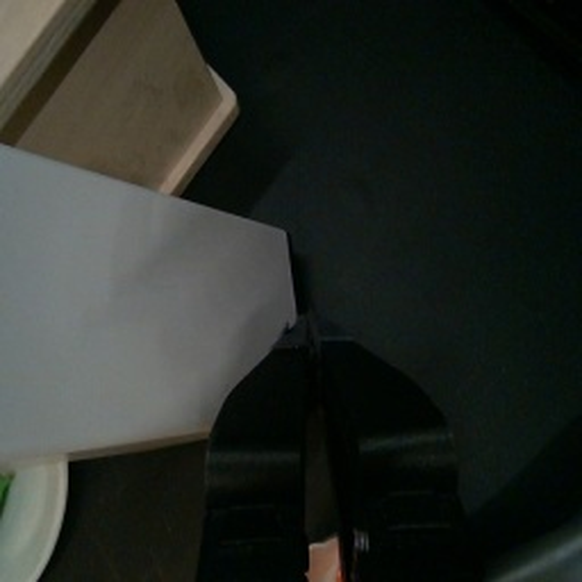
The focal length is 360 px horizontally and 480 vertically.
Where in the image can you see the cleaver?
(126, 296)

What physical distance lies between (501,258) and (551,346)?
39 mm

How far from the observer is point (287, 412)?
0.081 m

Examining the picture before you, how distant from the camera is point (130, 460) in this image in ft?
0.686

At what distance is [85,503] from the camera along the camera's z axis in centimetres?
21.0

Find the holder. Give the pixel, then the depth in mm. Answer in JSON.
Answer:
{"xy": [126, 80], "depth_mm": 173}

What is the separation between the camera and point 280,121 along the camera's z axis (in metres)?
0.230

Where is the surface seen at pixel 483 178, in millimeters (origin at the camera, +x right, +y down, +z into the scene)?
(105, -46, 195)

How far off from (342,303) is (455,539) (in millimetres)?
135

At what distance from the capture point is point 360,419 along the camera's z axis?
0.256ft

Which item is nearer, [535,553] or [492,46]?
[535,553]

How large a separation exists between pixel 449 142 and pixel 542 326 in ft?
0.291

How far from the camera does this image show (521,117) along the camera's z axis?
19.7 cm

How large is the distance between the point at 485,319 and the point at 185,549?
7.21 inches

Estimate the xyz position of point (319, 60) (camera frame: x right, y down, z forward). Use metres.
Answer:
(0.017, -0.113, 0.233)

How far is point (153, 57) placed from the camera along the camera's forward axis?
0.177 metres

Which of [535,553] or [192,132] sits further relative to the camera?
[192,132]

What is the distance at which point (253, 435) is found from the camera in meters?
0.074
